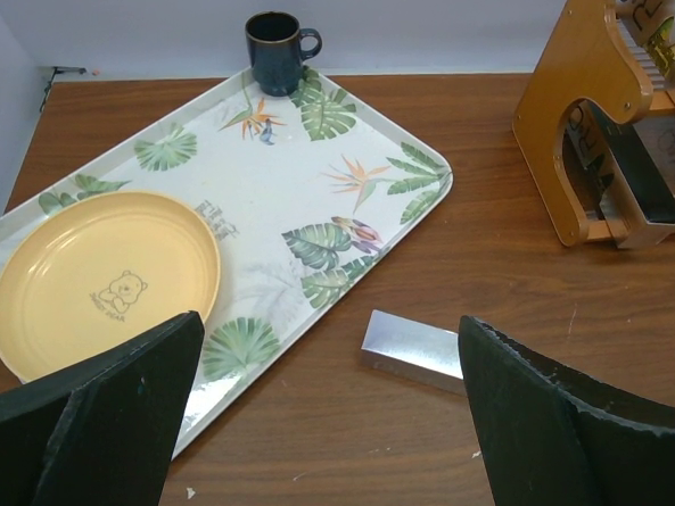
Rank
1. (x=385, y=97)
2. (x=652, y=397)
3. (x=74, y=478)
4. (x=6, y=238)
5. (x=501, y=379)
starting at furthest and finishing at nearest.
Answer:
1. (x=385, y=97)
2. (x=6, y=238)
3. (x=652, y=397)
4. (x=501, y=379)
5. (x=74, y=478)

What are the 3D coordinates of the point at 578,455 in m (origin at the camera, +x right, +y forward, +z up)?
(0.039, 0.070, -0.033)

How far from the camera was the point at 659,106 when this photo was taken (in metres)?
0.344

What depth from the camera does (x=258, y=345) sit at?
402 millimetres

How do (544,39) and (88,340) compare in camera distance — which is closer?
(88,340)

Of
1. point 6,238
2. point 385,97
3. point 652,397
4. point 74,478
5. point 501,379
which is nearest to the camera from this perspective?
point 74,478

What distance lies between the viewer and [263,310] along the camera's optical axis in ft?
1.369

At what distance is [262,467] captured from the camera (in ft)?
1.175

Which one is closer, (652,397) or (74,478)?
(74,478)

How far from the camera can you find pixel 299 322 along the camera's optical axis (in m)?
0.413

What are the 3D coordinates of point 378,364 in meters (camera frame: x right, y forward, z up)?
(0.036, 0.385, -0.097)

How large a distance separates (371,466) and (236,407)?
124 mm

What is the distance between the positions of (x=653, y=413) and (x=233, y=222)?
43.1cm

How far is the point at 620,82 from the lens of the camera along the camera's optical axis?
35.3 centimetres

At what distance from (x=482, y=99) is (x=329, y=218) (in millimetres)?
278

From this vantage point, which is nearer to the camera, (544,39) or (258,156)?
(258,156)

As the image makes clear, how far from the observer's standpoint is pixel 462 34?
587 mm

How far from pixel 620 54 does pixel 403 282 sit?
0.270 meters

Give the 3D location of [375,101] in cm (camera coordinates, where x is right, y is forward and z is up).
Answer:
(4.9, 56.8, 19.5)

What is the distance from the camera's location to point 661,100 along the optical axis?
0.345 meters

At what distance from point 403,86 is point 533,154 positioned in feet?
0.632

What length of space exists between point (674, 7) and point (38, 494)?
47.6 centimetres

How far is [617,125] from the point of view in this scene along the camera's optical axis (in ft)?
1.476
